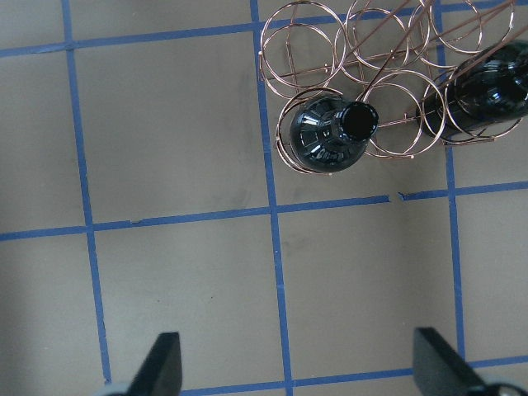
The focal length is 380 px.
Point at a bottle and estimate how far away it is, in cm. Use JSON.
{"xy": [332, 128], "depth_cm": 26.8}
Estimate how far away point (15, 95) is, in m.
0.50
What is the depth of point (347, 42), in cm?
46.0
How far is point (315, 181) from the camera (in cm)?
50.6
